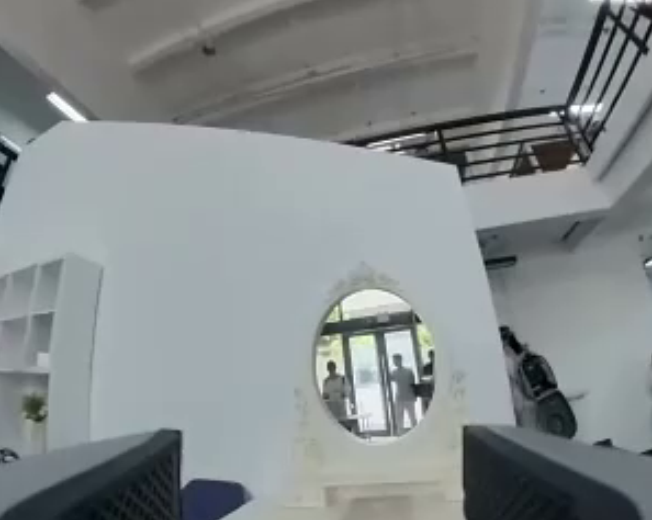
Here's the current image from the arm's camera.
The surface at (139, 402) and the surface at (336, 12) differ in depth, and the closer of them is the surface at (139, 402).
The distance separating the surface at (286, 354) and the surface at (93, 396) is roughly 1.20 m.
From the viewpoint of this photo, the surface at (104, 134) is 2.42 m away.
